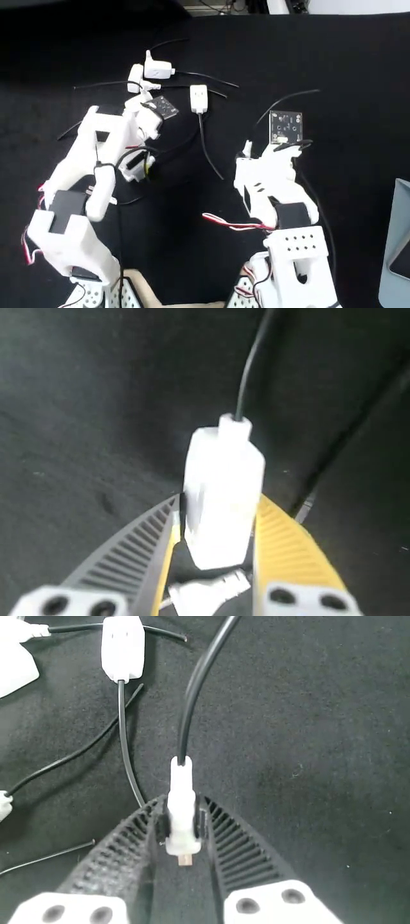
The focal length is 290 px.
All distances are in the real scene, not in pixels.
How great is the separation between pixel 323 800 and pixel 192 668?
0.14 meters

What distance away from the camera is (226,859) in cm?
9.3

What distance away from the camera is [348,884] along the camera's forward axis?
0.17 metres

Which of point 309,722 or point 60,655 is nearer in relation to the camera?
point 309,722

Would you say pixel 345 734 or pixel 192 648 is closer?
pixel 345 734

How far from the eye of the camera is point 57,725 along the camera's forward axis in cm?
23.3

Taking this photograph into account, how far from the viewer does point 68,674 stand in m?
0.25

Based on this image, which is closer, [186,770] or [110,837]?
[110,837]

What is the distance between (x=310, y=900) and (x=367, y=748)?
0.478 feet

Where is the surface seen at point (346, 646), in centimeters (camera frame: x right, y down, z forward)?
(10.5, -8.6, 21.2)

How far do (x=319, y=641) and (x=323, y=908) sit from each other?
0.653ft

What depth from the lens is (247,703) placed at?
0.695 ft

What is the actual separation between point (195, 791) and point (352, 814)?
9.9 centimetres

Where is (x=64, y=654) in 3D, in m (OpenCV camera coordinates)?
(-0.117, -0.095, 0.252)

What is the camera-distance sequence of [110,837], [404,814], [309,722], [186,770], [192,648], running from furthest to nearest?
[192,648], [309,722], [404,814], [186,770], [110,837]

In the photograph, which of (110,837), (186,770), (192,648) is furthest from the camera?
(192,648)

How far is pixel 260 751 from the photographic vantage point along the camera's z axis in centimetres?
20.0

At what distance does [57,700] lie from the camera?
0.24m

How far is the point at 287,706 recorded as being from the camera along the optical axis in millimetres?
206

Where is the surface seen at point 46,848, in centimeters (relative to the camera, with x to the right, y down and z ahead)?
(-10.9, 5.8, 20.5)

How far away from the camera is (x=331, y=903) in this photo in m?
0.17

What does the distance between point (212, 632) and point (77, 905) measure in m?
0.22

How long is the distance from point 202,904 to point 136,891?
0.11 m
